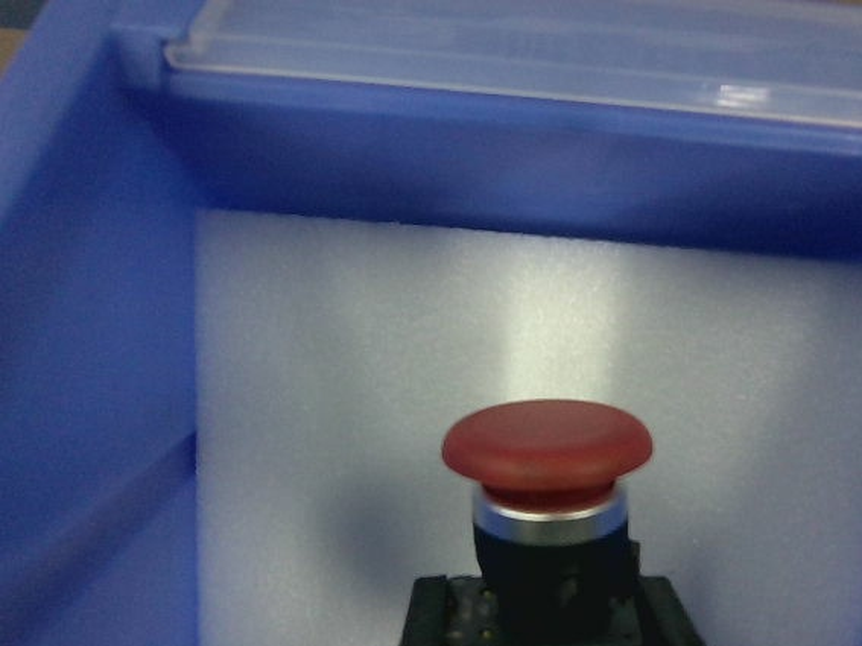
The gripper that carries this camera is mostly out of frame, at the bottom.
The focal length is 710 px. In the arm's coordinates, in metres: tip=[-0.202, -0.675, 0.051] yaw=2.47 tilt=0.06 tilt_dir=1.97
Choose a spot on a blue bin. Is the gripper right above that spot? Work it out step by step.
Blue bin: at (123, 137)
Where the gripper would land: (541, 619)
Error right in the image ≈ -0.074 m
Error up in the image ≈ 0.104 m
Image right, in the arm's axes = (cos(yaw), sin(yaw)) = (cos(2.47), sin(2.47)) = (-0.783, 0.622)
Image up, in the arm's axes = (-sin(yaw), cos(yaw)) = (-0.622, -0.783)
Move = error right × image right + error up × image up = -0.074 × (-0.783, 0.622) + 0.104 × (-0.622, -0.783) = (-0.007, -0.127) m
Goal = tip + move = (-0.202, -0.675) + (-0.007, -0.127) = (-0.209, -0.802) m
Length of the move = √((-0.007)² + (-0.127)²) = 0.127 m
Lined up (within 0.02 m)? 0.127 ≥ 0.02, so no
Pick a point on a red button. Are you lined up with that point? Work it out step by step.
Red button: at (541, 455)
Where the gripper would land: (541, 619)
Error right in the image ≈ -0.002 m
Error up in the image ≈ 0.044 m
Image right, in the arm's axes = (cos(yaw), sin(yaw)) = (cos(2.47), sin(2.47)) = (-0.783, 0.622)
Image up, in the arm's axes = (-sin(yaw), cos(yaw)) = (-0.622, -0.783)
Move = error right × image right + error up × image up = -0.002 × (-0.783, 0.622) + 0.044 × (-0.622, -0.783) = (-0.026, -0.036) m
Goal = tip + move = (-0.202, -0.675) + (-0.026, -0.036) = (-0.228, -0.711) m
Length of the move = √((-0.026)² + (-0.036)²) = 0.044 m
Lined up (within 0.02 m)? 0.044 ≥ 0.02, so no
